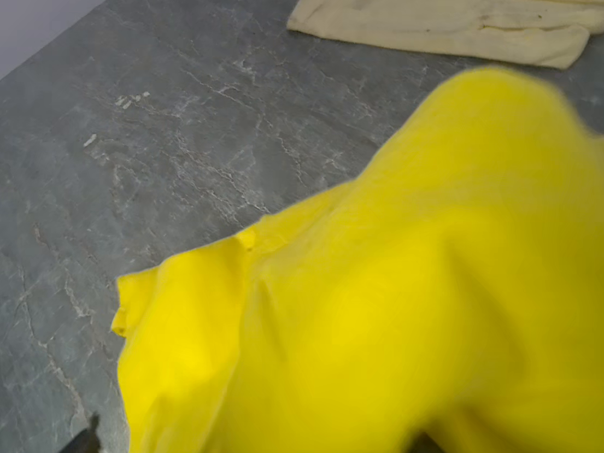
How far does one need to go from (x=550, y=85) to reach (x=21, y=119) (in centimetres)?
46.8

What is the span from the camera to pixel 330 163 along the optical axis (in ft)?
0.942

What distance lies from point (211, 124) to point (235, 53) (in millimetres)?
75

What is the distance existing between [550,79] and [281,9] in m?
0.224

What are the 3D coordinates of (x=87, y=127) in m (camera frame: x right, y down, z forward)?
(-0.211, -0.091, 0.334)

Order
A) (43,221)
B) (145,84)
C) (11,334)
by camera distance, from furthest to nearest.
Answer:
1. (145,84)
2. (43,221)
3. (11,334)

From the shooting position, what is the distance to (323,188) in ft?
0.916

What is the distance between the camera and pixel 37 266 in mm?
280

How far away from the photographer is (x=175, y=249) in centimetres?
27.3

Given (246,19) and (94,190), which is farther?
(246,19)

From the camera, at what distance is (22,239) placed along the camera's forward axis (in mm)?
293

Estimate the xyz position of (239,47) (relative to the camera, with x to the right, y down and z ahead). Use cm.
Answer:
(-6.1, -15.5, 34.6)

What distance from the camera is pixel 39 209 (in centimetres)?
30.3

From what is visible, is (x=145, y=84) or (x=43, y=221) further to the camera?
(x=145, y=84)

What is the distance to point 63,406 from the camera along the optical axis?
0.234m

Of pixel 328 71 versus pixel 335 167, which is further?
pixel 328 71

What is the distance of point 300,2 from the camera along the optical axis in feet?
1.169

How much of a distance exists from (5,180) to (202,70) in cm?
21.8

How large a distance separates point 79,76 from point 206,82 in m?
0.152

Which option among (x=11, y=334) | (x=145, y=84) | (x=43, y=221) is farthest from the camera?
(x=145, y=84)

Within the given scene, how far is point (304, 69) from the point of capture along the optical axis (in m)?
0.326

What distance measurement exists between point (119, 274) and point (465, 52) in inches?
12.12

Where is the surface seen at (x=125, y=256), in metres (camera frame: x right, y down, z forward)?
(-0.142, 0.022, 0.275)
